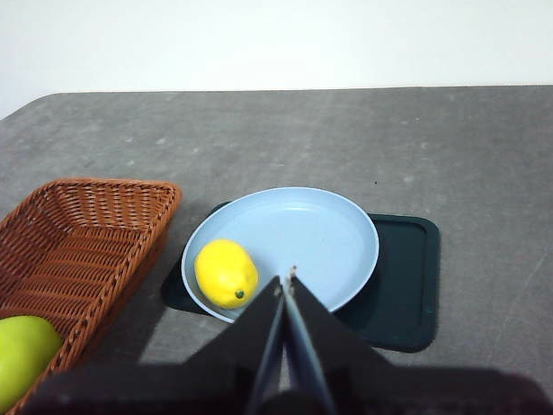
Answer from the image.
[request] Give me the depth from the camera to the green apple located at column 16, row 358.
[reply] About 30 cm.
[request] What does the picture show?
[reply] A robot gripper is over a grey surface with a lemon on a light blue plate, a dark tray under the plate, and a wicker basket holding a green fruit.
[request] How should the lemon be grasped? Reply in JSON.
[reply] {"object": "lemon", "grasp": "close the fingers around its middle from above", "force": "gentle but firm", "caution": "avoid pushing down on the plate"}
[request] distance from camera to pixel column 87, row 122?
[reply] About 79 cm.
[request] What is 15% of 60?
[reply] 15% of 60 is 9.
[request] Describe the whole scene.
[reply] A light blue plate with a yellow lemon on it rests partly on a dark tray on a grey surface. To the left is a brown wicker basket with a green fruit inside, and a dark gripper reaches in from the bottom. The background is plain white.
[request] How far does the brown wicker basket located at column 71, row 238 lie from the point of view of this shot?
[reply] About 50 cm.
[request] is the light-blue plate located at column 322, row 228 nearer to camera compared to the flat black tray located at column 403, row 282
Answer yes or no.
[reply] No.
